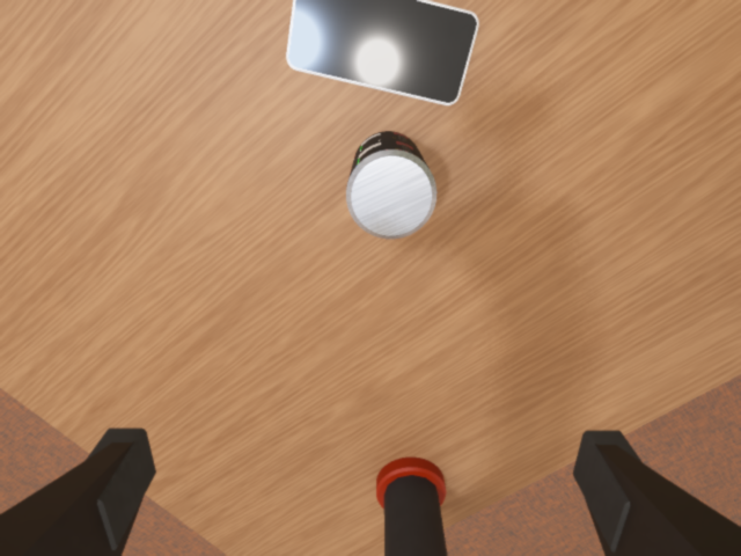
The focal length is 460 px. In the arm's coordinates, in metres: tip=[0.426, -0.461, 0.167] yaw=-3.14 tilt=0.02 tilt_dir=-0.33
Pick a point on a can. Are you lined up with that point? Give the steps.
Can: pixel (390, 187)
Spot straight below the gripper: (372, 195)
Error right in the image: about 0.013 m
Error up in the image: about 0.006 m
Image right, in the arm's axes = (cos(yaw), sin(yaw)) = (cos(-3.14), sin(-3.14)) = (-1.000, -0.002)
Image up, in the arm's axes = (-sin(yaw), cos(yaw)) = (0.002, -1.000)
Move = error right * image right + error up * image up = 0.013 * (-1.000, -0.002) + 0.006 * (0.002, -1.000) = (-0.013, -0.006) m
New position = tip + move = (0.426, -0.461) + (-0.013, -0.006) = (0.413, -0.467) m
Distance to move = sqrt((-0.013)^2 + (-0.006)^2) = 0.014 m
Lined up (within 0.02 m)? 0.014 < 0.02, so yes
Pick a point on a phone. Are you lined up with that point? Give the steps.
Phone: pixel (384, 44)
Spot straight below the gripper: (372, 195)
Error right in the image: about 0.008 m
Error up in the image: about 0.102 m
Image right, in the arm's axes = (cos(yaw), sin(yaw)) = (cos(-3.14), sin(-3.14)) = (-1.000, -0.002)
Image up, in the arm's axes = (-sin(yaw), cos(yaw)) = (0.002, -1.000)
Move = error right * image right + error up * image up = 0.008 * (-1.000, -0.002) + 0.102 * (0.002, -1.000) = (-0.008, -0.102) m
New position = tip + move = (0.426, -0.461) + (-0.008, -0.102) = (0.418, -0.563) m
Distance to move = sqrt((-0.008)^2 + (-0.102)^2) = 0.102 m
Lined up (within 0.02 m)? 0.102 >= 0.02, so no
